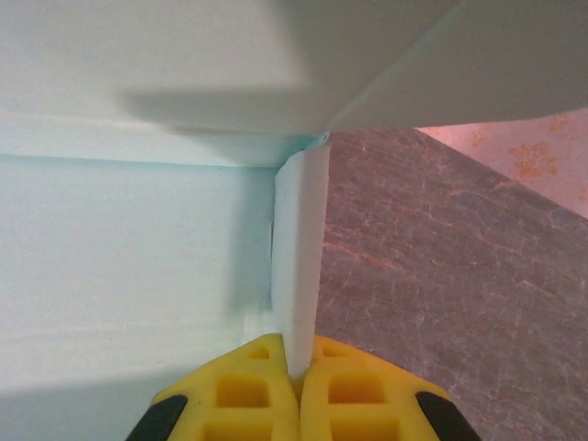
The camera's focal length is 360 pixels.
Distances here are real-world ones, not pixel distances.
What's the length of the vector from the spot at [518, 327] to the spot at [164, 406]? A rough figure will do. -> 37 centimetres
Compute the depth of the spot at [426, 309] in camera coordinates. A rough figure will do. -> 35 centimetres
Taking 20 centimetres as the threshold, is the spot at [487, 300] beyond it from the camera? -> yes
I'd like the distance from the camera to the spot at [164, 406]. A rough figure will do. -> 6 centimetres
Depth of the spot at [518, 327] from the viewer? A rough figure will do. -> 34 centimetres
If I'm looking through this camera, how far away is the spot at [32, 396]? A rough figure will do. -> 11 centimetres
